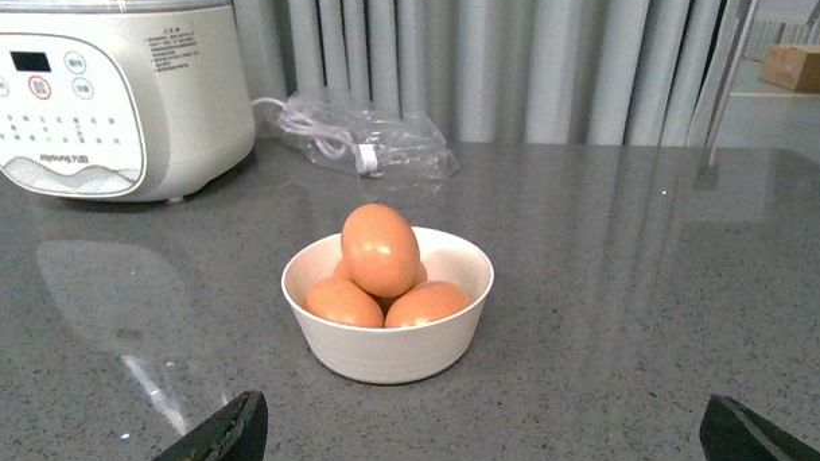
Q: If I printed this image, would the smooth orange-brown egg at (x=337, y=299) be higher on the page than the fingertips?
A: Yes.
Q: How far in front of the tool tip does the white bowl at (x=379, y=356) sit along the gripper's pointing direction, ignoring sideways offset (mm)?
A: 143 mm.
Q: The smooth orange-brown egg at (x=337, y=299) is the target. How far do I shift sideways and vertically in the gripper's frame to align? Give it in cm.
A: Left by 5.9 cm, then down by 8.0 cm.
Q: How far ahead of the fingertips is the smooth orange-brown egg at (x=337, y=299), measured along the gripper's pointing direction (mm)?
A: 171 mm.
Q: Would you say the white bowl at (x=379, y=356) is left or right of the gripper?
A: Left.
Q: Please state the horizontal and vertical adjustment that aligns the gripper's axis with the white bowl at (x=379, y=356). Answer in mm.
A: Left by 35 mm, then down by 96 mm.
